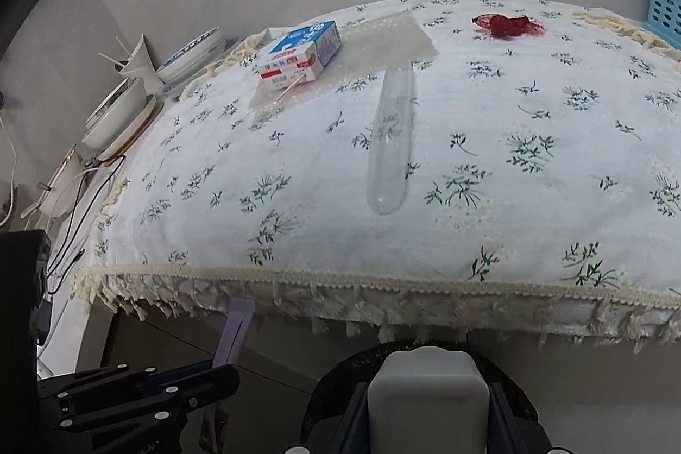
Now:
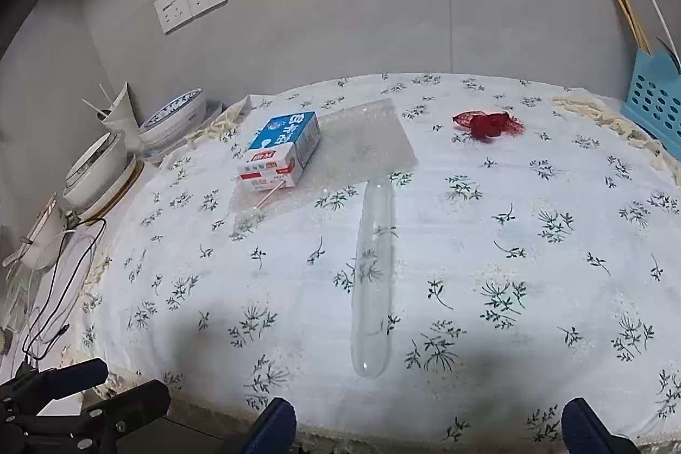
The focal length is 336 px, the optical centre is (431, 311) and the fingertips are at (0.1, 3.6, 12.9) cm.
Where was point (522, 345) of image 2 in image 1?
[553, 187]
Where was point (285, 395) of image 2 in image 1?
[291, 241]
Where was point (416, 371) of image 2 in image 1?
[437, 207]
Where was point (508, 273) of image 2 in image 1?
[533, 129]
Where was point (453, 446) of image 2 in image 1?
[480, 288]
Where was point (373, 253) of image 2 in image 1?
[393, 118]
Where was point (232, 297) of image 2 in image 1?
[247, 173]
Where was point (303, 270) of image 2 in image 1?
[321, 139]
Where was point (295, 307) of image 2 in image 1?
[310, 168]
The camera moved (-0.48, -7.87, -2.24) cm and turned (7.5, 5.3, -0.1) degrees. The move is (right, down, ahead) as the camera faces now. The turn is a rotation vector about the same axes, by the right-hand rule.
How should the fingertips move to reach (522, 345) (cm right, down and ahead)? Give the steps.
In image 1: (553, 187)
Lens distortion: too large to triangulate
Depth ≈ 23.5 cm
Right of the camera = (x - centre x) × depth / focal length = (522 - 431) × 23.5 / 336 = 6.4 cm
Down from the camera = (y - centre y) × depth / focal length = (345 - 311) × 23.5 / 336 = 2.4 cm
Offset = (right, down, depth) - fingertips = (6.4, 2.4, 23.5) - (0.1, 3.6, 12.9) = (6.3, -1.2, 10.6) cm
Is that point where the fingertips would close? no
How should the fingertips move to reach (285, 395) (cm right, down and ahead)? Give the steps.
In image 1: (291, 241)
Lens distortion: too large to triangulate
Depth ≈ 21.7 cm
Right of the camera ≈ -10.4 cm
Down from the camera ≈ 6.0 cm
Offset = (right, down, depth) - fingertips = (-10.4, 6.0, 21.7) - (0.1, 3.6, 12.9) = (-10.5, 2.4, 8.8) cm
Is that point where the fingertips would close? no
